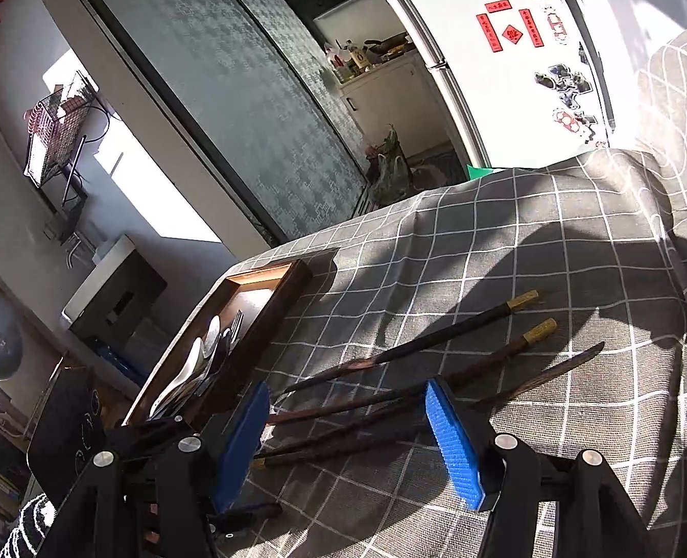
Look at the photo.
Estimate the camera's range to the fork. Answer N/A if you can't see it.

The fork sits about 33.0 cm away.

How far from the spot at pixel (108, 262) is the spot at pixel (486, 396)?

Just about 108.7 cm.

